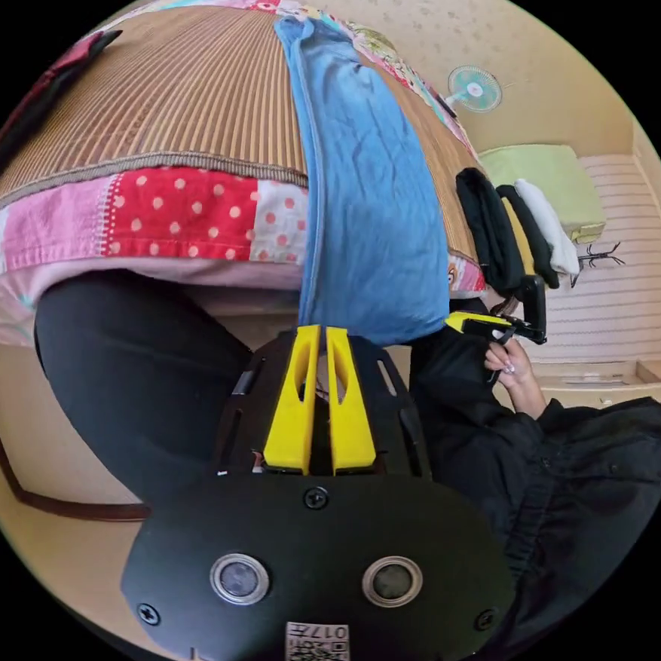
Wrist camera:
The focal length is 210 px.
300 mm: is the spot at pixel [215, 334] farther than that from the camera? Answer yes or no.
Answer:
no
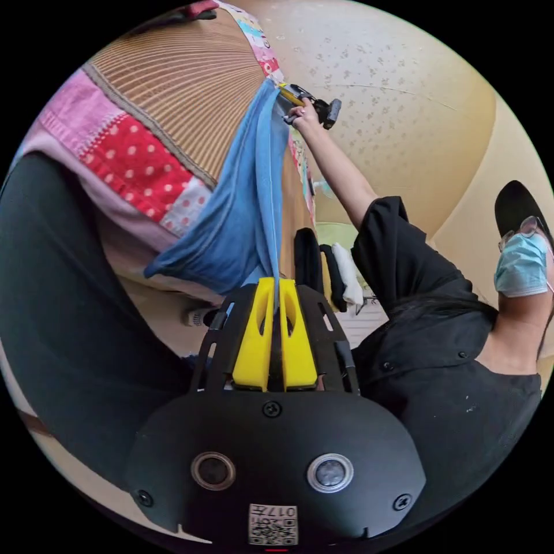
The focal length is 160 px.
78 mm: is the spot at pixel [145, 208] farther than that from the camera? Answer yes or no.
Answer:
yes
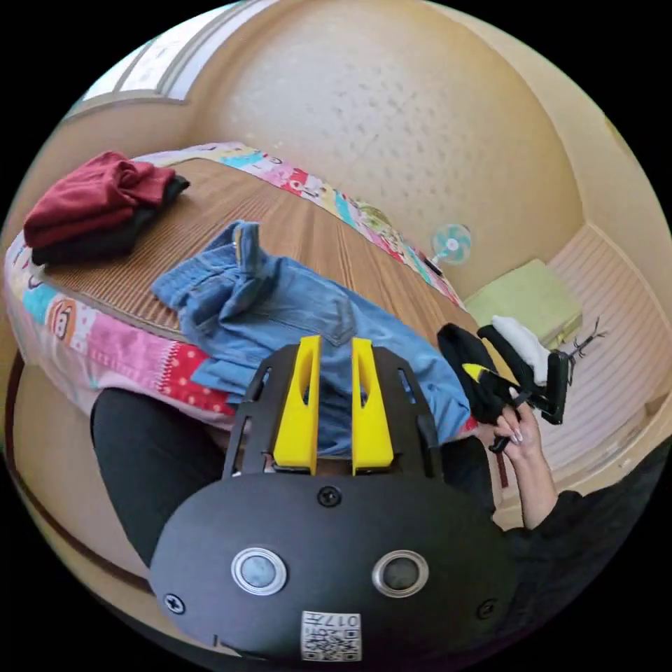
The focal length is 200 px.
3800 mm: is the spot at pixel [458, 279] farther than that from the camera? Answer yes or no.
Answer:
no
